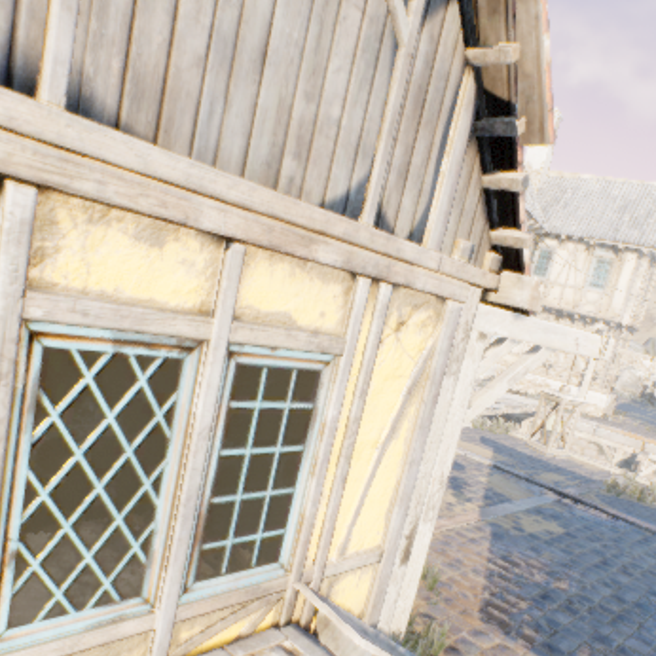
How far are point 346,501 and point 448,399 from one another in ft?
3.67

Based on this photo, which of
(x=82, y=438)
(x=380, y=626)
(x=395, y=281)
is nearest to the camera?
(x=82, y=438)

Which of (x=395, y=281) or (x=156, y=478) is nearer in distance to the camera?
(x=156, y=478)

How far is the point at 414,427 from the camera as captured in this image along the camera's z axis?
405 centimetres

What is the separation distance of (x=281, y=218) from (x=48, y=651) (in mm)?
2128

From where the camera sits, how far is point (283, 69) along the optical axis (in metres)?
2.82

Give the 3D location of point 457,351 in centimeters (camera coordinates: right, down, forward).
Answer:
(93, 19, 425)

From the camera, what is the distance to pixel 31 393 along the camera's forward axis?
7.52 feet

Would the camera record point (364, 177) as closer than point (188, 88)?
No

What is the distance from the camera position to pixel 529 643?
5.18 meters

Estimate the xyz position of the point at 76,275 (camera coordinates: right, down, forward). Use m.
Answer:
(-0.90, -0.17, 2.34)

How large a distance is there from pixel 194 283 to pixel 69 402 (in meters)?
0.70

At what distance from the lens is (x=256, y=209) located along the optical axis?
9.18 feet

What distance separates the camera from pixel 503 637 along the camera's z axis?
5.19 metres

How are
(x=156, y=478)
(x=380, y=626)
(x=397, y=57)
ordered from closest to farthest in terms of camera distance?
(x=156, y=478) < (x=397, y=57) < (x=380, y=626)

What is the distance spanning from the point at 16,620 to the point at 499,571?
5.68 m

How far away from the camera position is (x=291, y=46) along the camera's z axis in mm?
2825

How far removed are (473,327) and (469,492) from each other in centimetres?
621

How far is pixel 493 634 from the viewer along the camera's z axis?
17.2 feet

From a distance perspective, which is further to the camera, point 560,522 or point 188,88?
point 560,522

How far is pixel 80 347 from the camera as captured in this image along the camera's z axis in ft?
7.84

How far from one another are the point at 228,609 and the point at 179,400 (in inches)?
51.5

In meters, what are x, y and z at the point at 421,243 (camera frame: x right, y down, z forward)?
(0.58, -0.48, 3.74)
